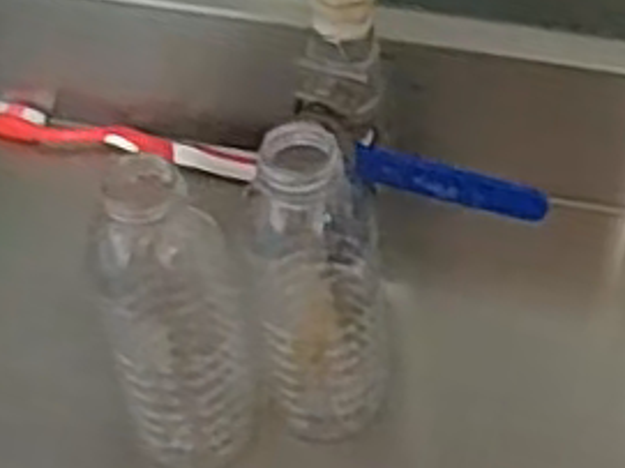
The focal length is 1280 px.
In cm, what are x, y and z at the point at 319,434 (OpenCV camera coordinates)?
(0.4, 9.5, 62.1)

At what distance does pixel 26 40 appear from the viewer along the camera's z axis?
2.448ft

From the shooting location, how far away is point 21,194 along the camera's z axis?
73.4 cm

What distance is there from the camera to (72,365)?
2.083 feet

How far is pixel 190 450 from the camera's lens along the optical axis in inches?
23.71

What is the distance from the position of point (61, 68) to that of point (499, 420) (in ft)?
1.067

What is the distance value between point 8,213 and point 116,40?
4.43 inches

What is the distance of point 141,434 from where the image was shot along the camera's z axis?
23.57 inches

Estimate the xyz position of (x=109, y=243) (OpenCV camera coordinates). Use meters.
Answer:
(-0.076, 0.003, 0.500)

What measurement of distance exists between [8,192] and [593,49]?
0.340 meters

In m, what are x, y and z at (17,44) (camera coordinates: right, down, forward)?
(-0.168, -0.109, 0.751)

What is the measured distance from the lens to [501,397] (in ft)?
2.059

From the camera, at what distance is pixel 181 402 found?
585mm

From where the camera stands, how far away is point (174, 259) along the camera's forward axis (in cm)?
51.9

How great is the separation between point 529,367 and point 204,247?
0.190 meters

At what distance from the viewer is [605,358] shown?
62.4 centimetres
